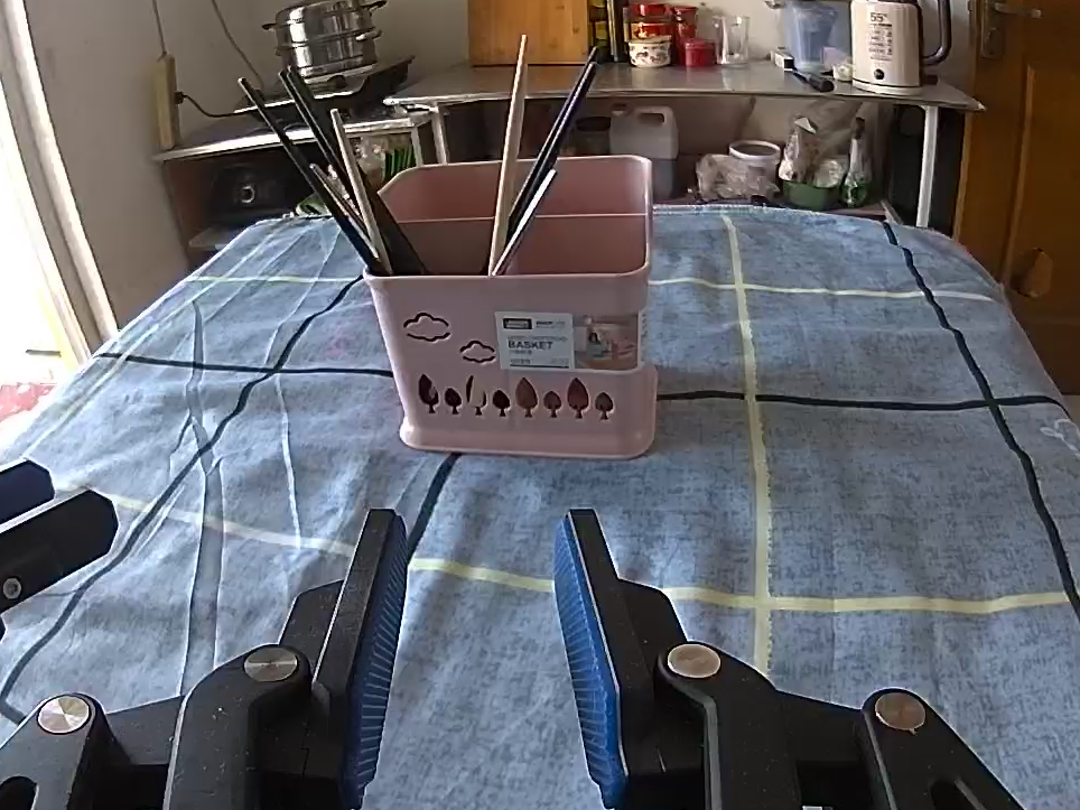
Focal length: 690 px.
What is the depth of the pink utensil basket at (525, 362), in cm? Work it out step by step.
Actual size ~ 14.0 cm
Edge pixels: (376, 314), (646, 306)
Apparent size = sqrt((646 - 376)**2 + (314 - 306)**2) = 270 px
Depth = focal length * actual size / apparent size = 690 * 14.0 / 270 = 35.8 cm
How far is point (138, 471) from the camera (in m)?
0.409
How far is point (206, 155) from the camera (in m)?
1.509
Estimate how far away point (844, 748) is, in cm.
6.4
